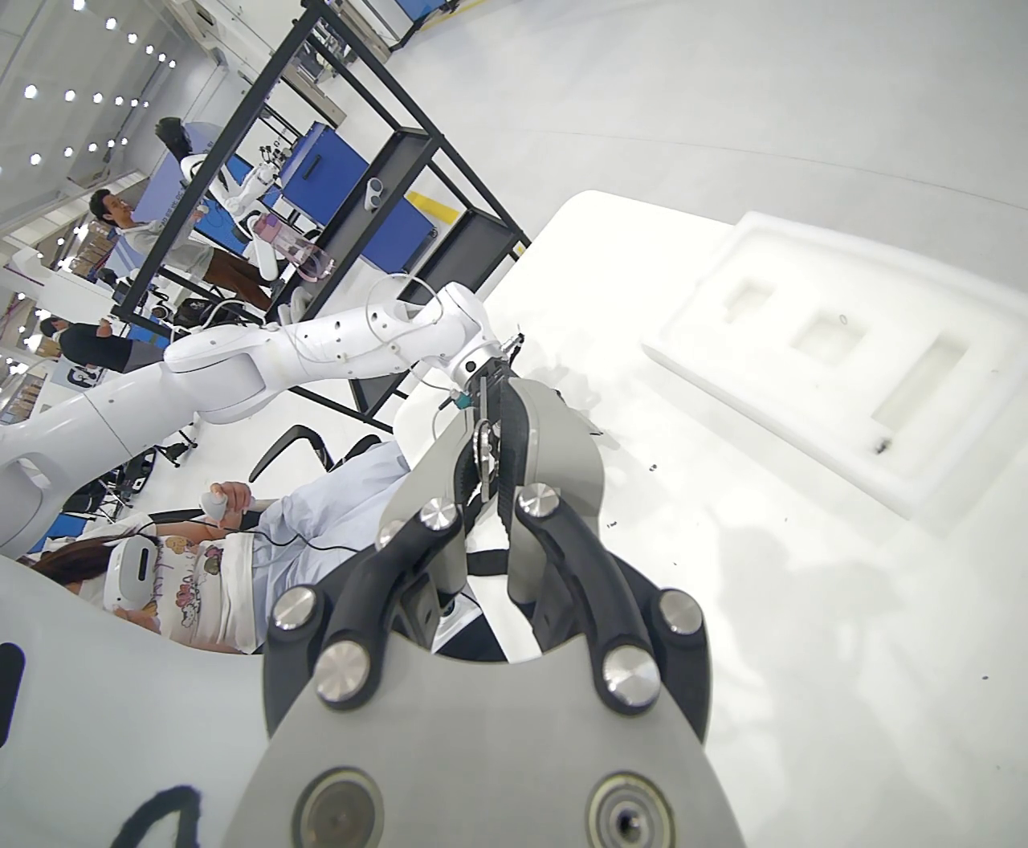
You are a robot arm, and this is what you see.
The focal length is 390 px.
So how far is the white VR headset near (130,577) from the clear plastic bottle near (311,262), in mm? 837mm.
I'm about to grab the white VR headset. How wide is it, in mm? 78mm.
